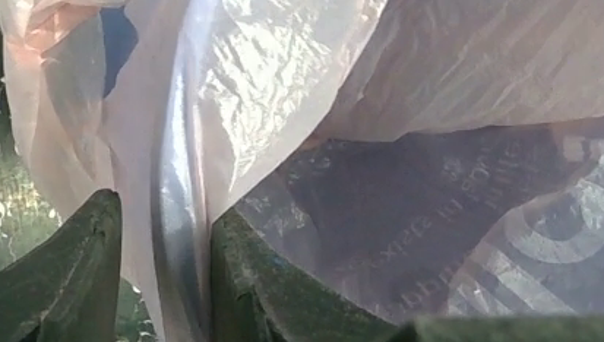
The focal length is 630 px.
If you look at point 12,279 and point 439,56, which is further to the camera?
point 439,56

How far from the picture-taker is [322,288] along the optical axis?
3.69 inches

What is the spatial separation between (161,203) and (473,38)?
0.629 ft

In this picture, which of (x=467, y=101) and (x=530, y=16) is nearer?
(x=530, y=16)

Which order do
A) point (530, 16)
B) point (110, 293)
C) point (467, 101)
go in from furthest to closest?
point (467, 101) → point (530, 16) → point (110, 293)

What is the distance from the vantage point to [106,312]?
0.371 ft

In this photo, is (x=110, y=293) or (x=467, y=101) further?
(x=467, y=101)

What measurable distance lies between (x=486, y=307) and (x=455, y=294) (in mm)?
12

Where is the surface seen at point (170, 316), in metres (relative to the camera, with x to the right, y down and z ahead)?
(-0.027, 0.029, 0.127)

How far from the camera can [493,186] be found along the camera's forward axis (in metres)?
0.29

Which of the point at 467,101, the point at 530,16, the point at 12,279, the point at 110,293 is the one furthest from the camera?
the point at 467,101

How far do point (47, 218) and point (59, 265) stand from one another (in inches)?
12.05

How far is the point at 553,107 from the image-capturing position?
0.28 m

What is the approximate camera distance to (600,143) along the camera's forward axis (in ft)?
0.92

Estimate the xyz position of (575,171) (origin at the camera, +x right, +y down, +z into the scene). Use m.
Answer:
(0.106, -0.001, 0.279)

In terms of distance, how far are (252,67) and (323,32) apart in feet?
0.06

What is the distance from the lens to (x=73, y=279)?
0.290 ft

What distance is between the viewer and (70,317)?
0.08 metres

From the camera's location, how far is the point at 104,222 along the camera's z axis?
0.12m

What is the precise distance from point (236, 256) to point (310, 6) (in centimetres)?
5.6

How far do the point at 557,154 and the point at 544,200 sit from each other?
0.02 m

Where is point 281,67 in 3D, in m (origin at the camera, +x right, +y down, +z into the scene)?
(-0.004, -0.021, 0.130)

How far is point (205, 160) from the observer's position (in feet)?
0.41
